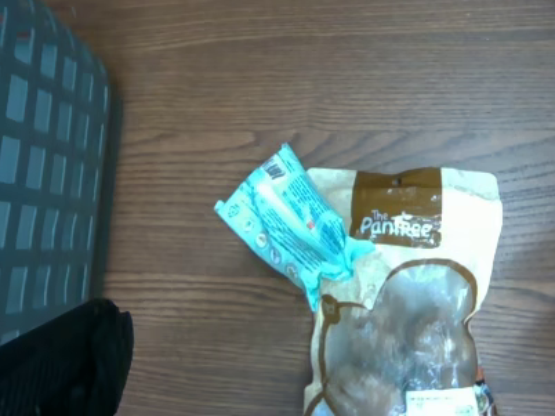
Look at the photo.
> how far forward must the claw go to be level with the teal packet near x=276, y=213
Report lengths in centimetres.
22 centimetres
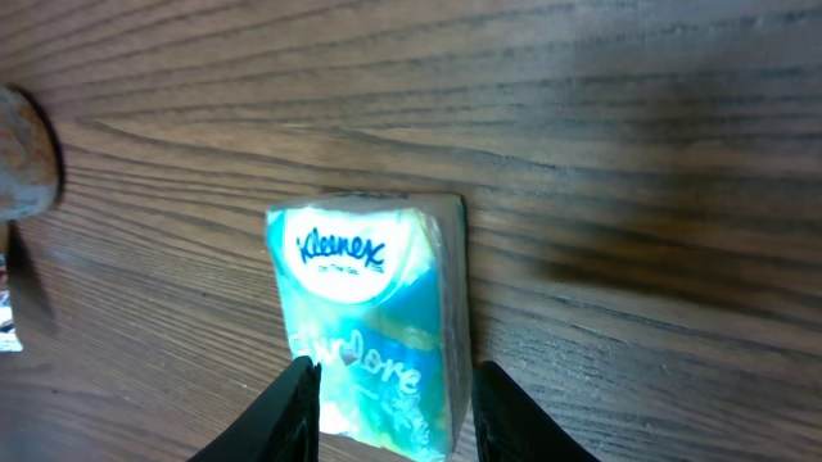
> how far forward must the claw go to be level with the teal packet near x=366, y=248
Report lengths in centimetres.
2 centimetres
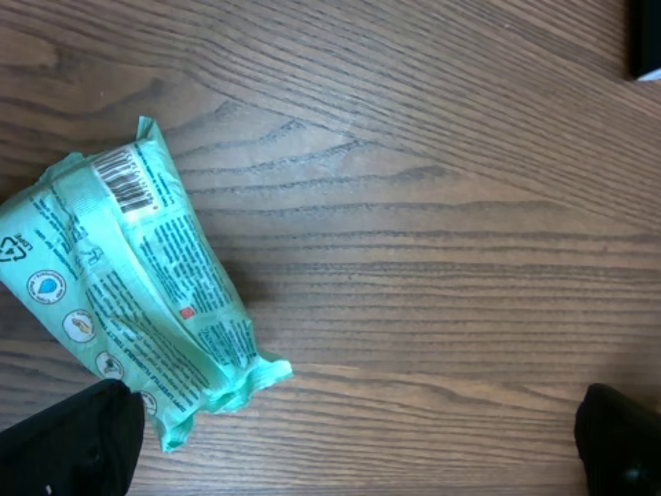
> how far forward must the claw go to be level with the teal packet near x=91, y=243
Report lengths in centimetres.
8 centimetres
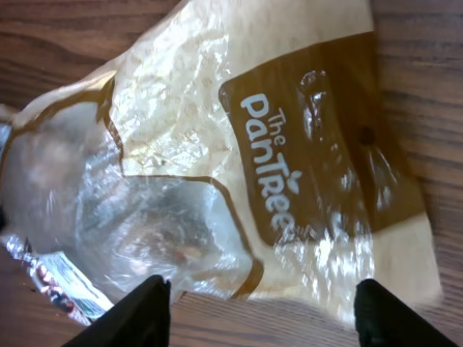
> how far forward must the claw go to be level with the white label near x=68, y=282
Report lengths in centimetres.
5 centimetres
